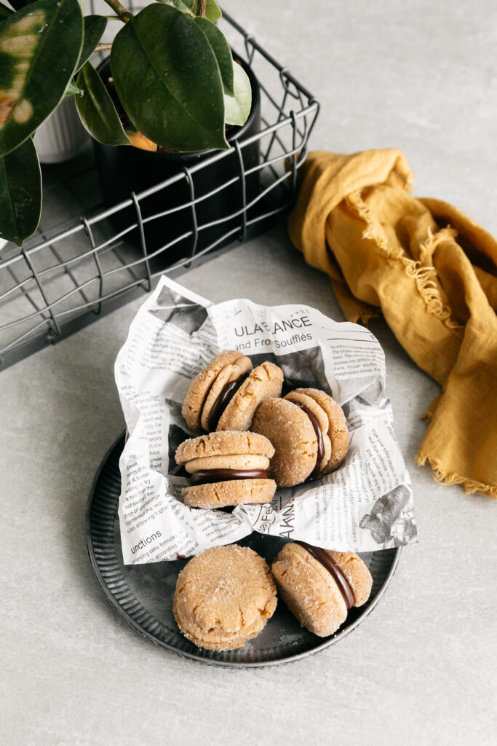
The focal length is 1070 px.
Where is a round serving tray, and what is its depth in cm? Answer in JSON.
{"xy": [160, 585], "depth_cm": 62.5}
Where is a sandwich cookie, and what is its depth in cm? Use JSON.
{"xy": [224, 597], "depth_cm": 58.6}
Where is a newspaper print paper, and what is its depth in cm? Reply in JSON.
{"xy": [303, 362], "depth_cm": 67.2}
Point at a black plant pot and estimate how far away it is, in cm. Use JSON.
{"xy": [204, 181], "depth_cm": 70.4}
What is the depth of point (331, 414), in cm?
63.0
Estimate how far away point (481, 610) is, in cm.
65.0
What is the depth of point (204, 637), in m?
0.585
